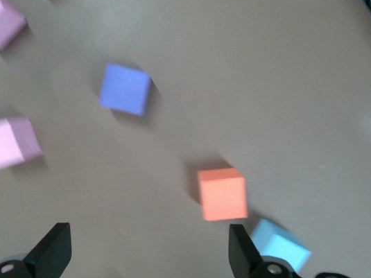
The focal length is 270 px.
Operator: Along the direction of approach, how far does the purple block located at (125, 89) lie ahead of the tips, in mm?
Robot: 227 millimeters ahead.
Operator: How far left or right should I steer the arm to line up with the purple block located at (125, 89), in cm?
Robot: Probably 4.9 centimeters left.
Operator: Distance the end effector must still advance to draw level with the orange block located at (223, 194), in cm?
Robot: Something like 22.8 centimeters.
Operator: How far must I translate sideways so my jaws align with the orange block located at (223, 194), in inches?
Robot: Close to 3.7 inches right.
